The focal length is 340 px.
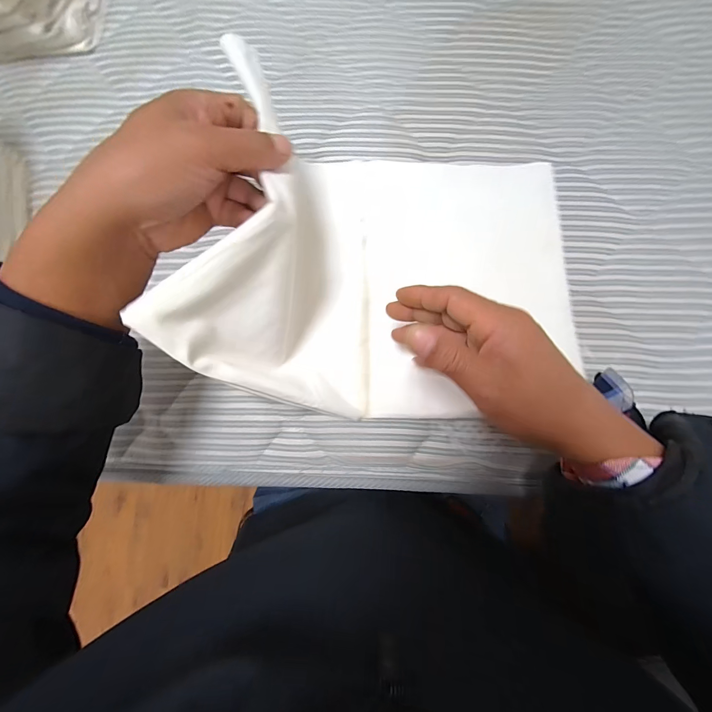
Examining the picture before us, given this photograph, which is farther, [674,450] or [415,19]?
[415,19]

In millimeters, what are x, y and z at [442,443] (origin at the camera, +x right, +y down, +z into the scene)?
(84, 85, 325)

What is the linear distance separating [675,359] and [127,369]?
1.558 feet

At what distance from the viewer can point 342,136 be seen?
371mm

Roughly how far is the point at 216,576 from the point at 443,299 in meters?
0.237

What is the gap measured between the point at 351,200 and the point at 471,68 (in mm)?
215

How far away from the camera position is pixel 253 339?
0.274 metres

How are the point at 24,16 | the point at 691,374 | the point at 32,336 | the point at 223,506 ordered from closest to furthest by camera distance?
1. the point at 32,336
2. the point at 691,374
3. the point at 24,16
4. the point at 223,506

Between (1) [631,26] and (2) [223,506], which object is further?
(2) [223,506]

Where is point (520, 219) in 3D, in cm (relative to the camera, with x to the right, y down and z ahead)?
(16.7, -13.9, 34.3)

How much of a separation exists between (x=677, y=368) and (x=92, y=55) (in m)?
0.714

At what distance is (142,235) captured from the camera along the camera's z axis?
0.650ft

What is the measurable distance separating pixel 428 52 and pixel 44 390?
1.624 ft

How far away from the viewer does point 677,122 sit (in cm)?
36.0

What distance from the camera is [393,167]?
361mm

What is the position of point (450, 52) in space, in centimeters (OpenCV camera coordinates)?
(10.9, -35.0, 38.8)

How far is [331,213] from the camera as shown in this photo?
34.8 cm

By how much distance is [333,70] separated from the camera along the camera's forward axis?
38.1 cm

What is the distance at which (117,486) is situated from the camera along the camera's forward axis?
100.5cm

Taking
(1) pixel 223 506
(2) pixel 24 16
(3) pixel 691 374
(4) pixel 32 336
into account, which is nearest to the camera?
(4) pixel 32 336

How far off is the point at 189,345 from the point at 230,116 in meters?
0.154

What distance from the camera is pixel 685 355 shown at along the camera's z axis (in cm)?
32.2

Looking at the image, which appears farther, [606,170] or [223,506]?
[223,506]
